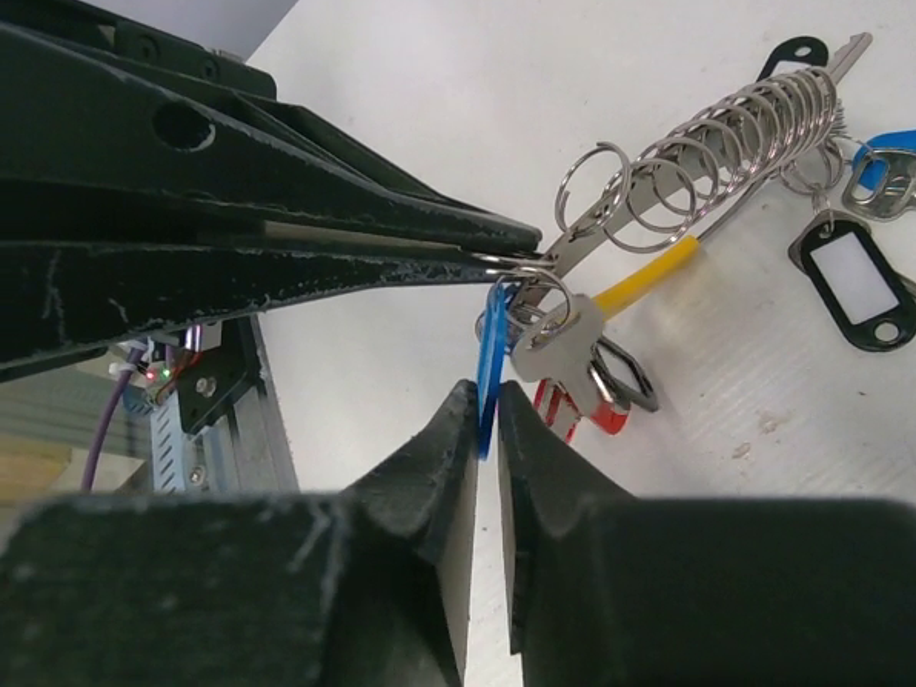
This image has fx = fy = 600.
How much space is there between your fingertips and the big blue tag located at (494,332) (inches)? Roughly is fine.
1 inch
How much does the wrist need to advance for the fingertips to be even with the black-tagged key located at (866,295) (inches)? Roughly is fine.
2 inches
In image terms, is the black-tagged key located at (866,295) left of the end effector?
No
